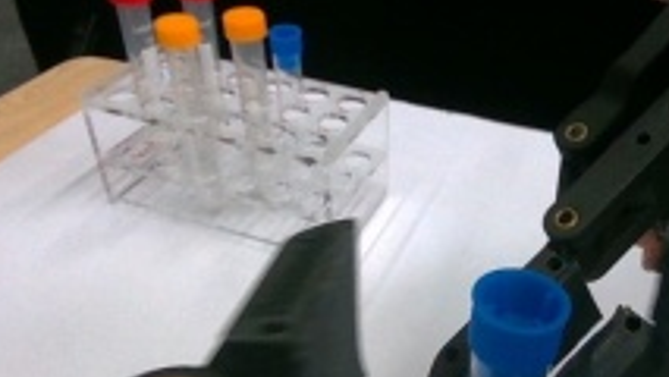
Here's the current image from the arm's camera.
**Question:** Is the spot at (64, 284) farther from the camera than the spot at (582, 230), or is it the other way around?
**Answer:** spot at (64, 284)

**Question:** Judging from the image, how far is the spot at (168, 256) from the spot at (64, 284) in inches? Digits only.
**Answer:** 2

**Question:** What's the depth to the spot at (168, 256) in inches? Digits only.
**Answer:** 16

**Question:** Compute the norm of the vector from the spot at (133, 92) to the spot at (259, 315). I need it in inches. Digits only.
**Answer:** 15

